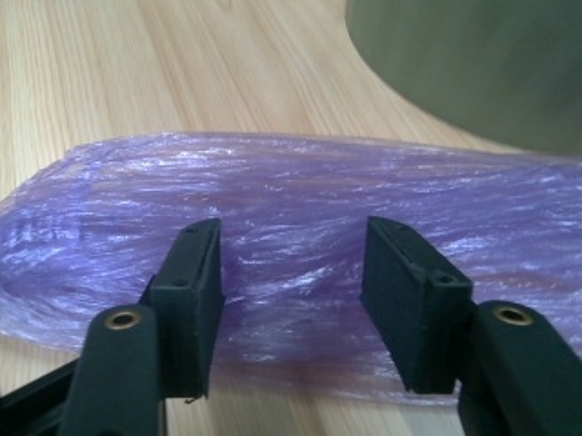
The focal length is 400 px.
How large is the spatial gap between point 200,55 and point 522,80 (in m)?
0.127

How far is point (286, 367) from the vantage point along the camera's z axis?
88mm

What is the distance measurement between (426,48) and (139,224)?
0.408ft

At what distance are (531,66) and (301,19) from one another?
10.9 centimetres

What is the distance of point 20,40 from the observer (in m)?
0.168

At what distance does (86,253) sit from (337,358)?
6.4 cm

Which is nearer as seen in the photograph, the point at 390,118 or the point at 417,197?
the point at 417,197

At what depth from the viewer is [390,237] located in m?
0.085

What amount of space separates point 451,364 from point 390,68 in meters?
0.137

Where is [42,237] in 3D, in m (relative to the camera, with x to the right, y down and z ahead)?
(-0.060, 0.005, 0.091)

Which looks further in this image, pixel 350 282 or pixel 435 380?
pixel 350 282

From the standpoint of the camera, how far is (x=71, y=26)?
177 millimetres

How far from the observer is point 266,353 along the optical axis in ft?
0.290

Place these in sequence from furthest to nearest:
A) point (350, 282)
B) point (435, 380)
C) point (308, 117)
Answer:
1. point (308, 117)
2. point (350, 282)
3. point (435, 380)

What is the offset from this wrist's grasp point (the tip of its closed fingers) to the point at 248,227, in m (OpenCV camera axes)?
(-0.011, -0.004, -0.012)

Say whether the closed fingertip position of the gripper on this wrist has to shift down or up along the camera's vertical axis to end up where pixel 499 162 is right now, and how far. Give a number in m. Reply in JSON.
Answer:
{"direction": "up", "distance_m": 0.024}

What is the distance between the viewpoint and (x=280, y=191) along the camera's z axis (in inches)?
4.31

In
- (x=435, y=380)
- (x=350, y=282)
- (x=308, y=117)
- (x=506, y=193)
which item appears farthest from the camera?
(x=308, y=117)

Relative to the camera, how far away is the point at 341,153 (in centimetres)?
12.2

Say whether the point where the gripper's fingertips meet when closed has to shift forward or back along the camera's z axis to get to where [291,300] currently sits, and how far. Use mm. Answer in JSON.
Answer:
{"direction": "back", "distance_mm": 19}

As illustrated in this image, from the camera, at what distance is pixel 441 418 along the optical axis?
9.2cm

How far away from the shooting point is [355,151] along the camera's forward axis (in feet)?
0.404

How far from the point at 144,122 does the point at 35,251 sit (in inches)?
2.93

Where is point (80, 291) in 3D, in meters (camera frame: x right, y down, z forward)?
(-0.049, 0.017, 0.089)

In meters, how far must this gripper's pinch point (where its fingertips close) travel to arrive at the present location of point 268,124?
0.062

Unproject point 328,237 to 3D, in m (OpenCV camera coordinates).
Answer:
(0.009, 0.005, 0.101)
